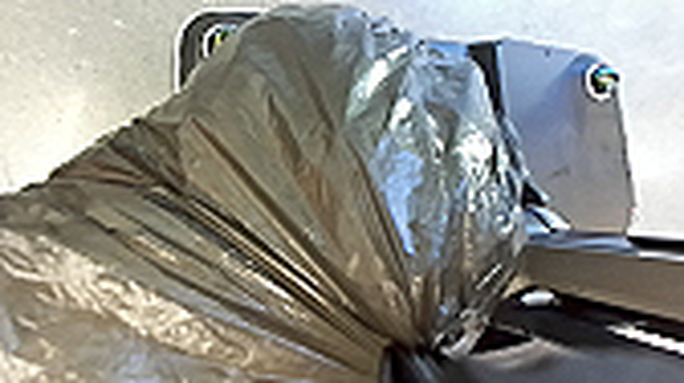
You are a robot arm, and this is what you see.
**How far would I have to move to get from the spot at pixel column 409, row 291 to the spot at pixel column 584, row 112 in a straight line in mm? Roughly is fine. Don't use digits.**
five hundred eighty-one millimetres

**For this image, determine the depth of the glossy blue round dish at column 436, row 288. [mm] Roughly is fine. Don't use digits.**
glossy blue round dish not found

